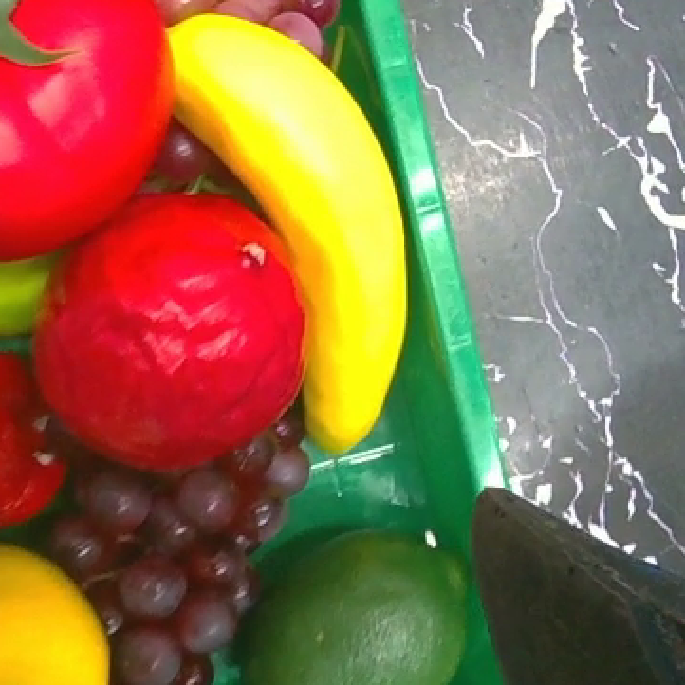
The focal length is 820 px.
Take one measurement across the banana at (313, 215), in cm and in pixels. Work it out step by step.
True size ~ 12.0 cm
Endpoints: (230, 17), (387, 390)
Apparent size = sqrt((387 - 230)**2 + (390 - 17)**2) = 405 px
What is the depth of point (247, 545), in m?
0.28
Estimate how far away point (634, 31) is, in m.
0.30
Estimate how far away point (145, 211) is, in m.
0.20
